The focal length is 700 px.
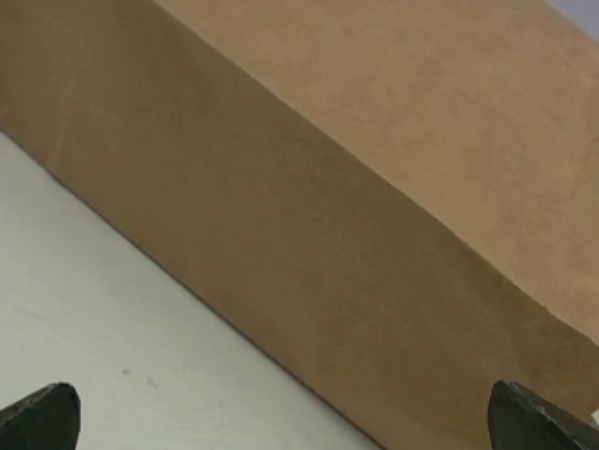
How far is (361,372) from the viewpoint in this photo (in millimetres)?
298

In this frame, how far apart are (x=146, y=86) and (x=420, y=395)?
0.169m

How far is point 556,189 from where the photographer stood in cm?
28.1

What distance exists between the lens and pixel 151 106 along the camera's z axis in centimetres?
29.6

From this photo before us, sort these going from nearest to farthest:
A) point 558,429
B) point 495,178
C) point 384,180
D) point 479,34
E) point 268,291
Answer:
point 558,429 < point 384,180 < point 495,178 < point 268,291 < point 479,34

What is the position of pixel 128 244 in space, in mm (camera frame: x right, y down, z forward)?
(-83, 10, 343)

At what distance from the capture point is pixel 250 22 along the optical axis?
11.10 inches

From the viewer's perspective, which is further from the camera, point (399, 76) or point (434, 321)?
point (399, 76)

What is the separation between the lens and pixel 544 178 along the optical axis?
0.927 feet

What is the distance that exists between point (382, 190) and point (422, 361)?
7.4cm

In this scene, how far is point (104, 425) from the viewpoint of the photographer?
0.906ft

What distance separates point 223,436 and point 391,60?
6.86 inches

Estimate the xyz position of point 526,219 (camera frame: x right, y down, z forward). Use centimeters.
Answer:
(8.5, -0.2, 26.0)

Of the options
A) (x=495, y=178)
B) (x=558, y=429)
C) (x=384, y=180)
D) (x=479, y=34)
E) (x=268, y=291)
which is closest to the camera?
(x=558, y=429)

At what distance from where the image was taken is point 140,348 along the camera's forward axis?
12.06 inches

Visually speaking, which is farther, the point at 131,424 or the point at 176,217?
the point at 176,217

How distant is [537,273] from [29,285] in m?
0.211

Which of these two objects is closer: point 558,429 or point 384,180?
point 558,429

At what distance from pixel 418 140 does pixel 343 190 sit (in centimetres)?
3.6

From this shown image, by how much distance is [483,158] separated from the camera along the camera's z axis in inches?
10.86

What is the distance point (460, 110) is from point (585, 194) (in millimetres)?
62

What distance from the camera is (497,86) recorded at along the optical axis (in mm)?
316

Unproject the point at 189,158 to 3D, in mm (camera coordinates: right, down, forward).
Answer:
(-46, -27, 298)
